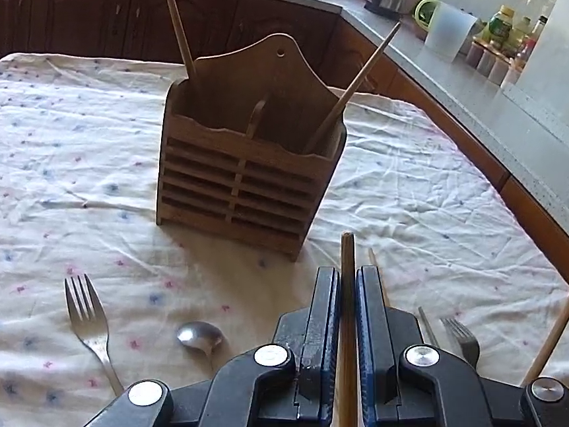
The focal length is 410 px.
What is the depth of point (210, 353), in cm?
27.0
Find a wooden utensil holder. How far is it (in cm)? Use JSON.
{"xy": [235, 174], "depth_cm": 32.9}
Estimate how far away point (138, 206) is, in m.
0.360
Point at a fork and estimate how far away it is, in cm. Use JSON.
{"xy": [470, 347], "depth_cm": 35.1}
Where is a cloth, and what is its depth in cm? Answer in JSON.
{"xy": [41, 189], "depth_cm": 31.8}
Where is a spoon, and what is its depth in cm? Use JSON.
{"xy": [199, 335], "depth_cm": 27.7}
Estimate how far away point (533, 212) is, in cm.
64.5
